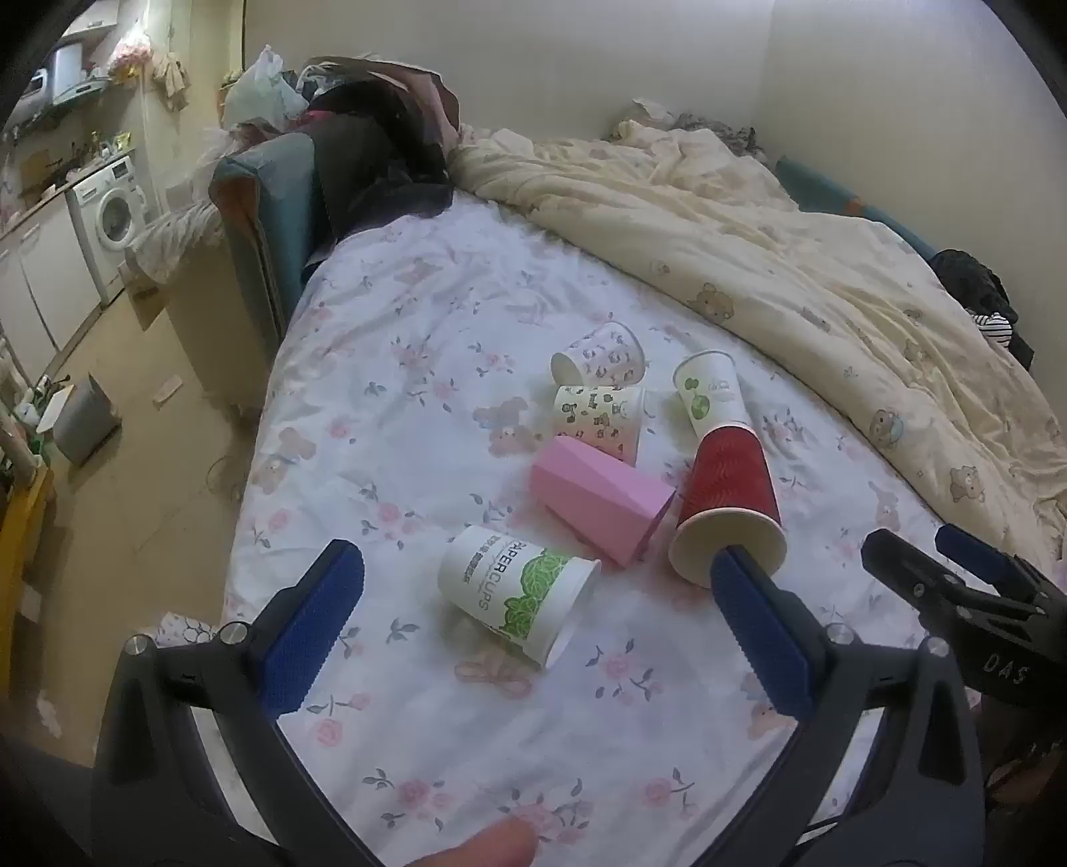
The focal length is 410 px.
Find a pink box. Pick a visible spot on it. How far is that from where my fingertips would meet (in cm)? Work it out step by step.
Where the fingertips would meet: pixel (535, 535), depth ≈ 13.1 cm
Pink box: pixel (609, 501), depth ≈ 26.5 cm
Ahead = object depth − fingertip depth = 26.5 − 13.1 = 13.4 cm
Right of the fingertips ≈ 4.8 cm
Down from the fingertips ≈ 1.3 cm
Straight-line distance = √(ahead² + right² + down²) = √(13.4² + 4.8² + 1.3²) = 14.3 cm
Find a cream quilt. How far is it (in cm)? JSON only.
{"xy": [827, 293], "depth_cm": 53.3}
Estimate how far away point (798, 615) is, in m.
0.070
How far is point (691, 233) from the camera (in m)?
0.539
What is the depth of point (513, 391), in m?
0.394
